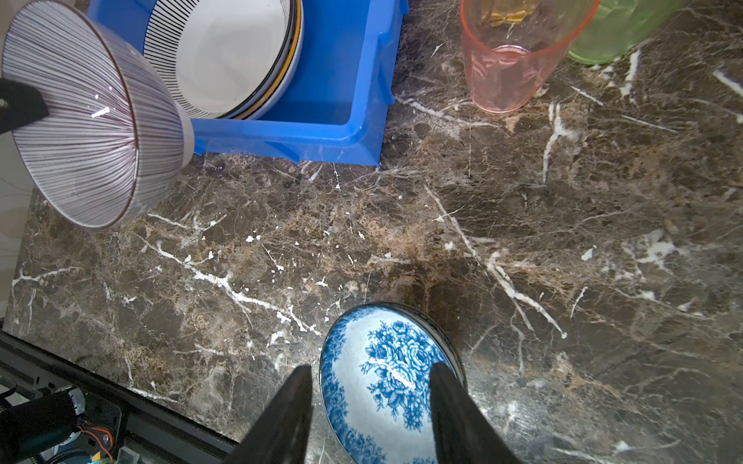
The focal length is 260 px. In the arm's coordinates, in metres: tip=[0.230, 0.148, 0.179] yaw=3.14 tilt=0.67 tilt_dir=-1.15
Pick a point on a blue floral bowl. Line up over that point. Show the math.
Blue floral bowl: pixel (385, 343)
Going straight down, the gripper lands at: (410, 325)
Gap right in the picture ~ -0.030 m
Gap up in the picture ~ -0.025 m
Picture right, in the arm's axes = (cos(yaw), sin(yaw)) = (cos(3.14), sin(3.14)) = (-1.000, 0.002)
Picture up, in the arm's axes = (-sin(yaw), cos(yaw)) = (-0.002, -1.000)
Move = gap right * picture right + gap up * picture up = -0.030 * (-1.000, 0.002) + (-0.025) * (-0.002, -1.000) = (0.030, 0.025) m
New position = tip + move = (0.230, 0.148) + (0.030, 0.025) = (0.260, 0.173) m
Distance to move = sqrt(0.030**2 + 0.025**2) = 0.039 m
Lined up already (within 0.02 m)? 0.039 >= 0.02, so no
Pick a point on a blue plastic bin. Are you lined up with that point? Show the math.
Blue plastic bin: pixel (344, 68)
Going straight down, the gripper lands at: (410, 325)
Gap right in the picture ~ -0.079 m
Gap up in the picture ~ 0.254 m
Picture right, in the arm's axes = (cos(yaw), sin(yaw)) = (cos(3.14), sin(3.14)) = (-1.000, 0.002)
Picture up, in the arm's axes = (-sin(yaw), cos(yaw)) = (-0.002, -1.000)
Move = gap right * picture right + gap up * picture up = -0.079 * (-1.000, 0.002) + 0.254 * (-0.002, -1.000) = (0.078, -0.254) m
New position = tip + move = (0.230, 0.148) + (0.078, -0.254) = (0.308, -0.106) m
Distance to move = sqrt(0.078**2 + (-0.254)**2) = 0.266 m
Lined up (within 0.02 m)? 0.266 >= 0.02, so no
